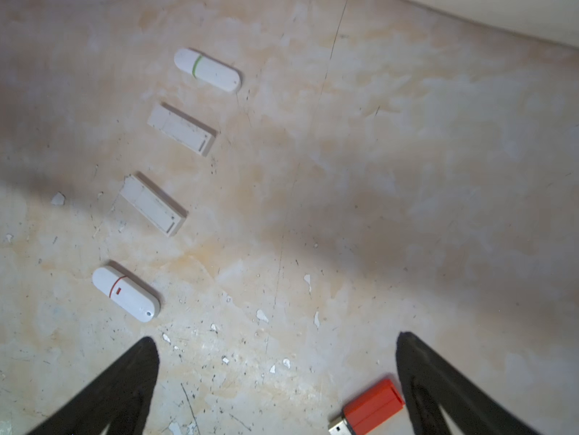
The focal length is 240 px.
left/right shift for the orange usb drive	7.0 cm right.
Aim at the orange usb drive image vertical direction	Down.
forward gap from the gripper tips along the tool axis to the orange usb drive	3.3 cm.
